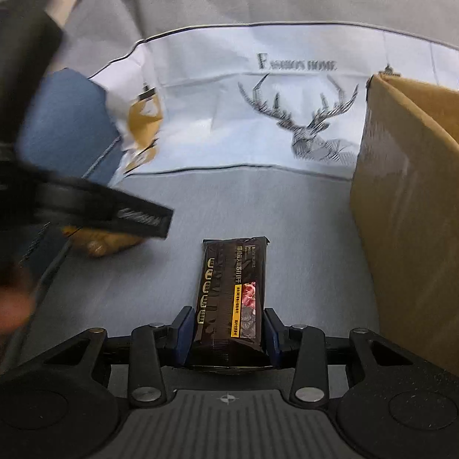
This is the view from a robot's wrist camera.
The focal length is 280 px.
<question>Quick check: width of the black bar wrapper at (x=230, y=304)?
A. 0.016 meters
B. 0.035 meters</question>
<answer>B.</answer>
<question>Tell me the distance between the black bar wrapper at (x=230, y=304) and the cardboard box at (x=440, y=188).
A. 0.326 meters
B. 0.120 meters
C. 0.198 meters</question>
<answer>B.</answer>
